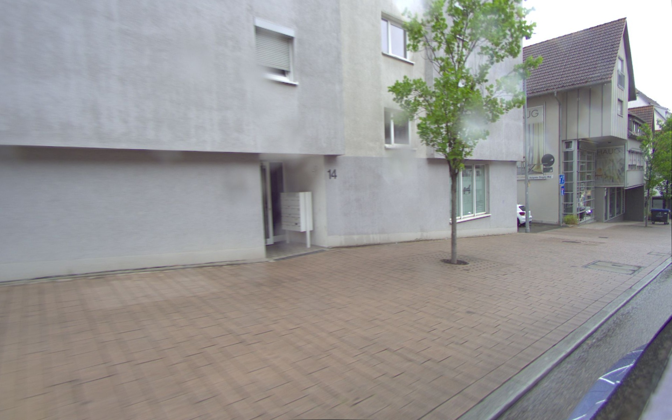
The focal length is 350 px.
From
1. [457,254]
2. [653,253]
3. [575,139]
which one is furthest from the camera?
[575,139]

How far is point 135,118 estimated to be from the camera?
19.2ft

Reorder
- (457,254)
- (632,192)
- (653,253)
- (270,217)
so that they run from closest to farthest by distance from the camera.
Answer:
(457,254) → (270,217) → (653,253) → (632,192)

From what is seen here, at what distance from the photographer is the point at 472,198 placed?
14.4 m

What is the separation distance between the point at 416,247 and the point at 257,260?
14.9 feet

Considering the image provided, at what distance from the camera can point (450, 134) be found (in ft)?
26.4

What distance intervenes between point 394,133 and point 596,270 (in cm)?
628

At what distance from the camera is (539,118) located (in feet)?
81.3

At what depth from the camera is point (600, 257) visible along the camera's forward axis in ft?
31.6

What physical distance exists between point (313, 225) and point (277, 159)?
2.28m

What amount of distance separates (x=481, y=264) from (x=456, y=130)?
9.58ft

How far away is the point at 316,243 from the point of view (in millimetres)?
9524

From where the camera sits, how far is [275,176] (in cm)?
1085

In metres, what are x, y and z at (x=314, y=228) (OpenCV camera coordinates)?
(-0.47, 0.58, 9.56)

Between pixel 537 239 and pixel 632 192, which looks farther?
pixel 632 192

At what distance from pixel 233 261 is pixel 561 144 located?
25035 millimetres

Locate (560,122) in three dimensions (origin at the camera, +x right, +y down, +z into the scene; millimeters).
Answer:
(15771, -5533, 23877)

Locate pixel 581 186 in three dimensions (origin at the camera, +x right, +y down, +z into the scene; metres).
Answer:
(21.71, -1.66, 30.19)

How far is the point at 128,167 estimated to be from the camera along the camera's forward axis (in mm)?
6082

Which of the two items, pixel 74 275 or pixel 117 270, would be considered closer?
pixel 74 275

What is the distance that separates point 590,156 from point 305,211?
85.1ft

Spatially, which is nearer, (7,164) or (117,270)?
(7,164)

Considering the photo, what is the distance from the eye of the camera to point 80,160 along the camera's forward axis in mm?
5633
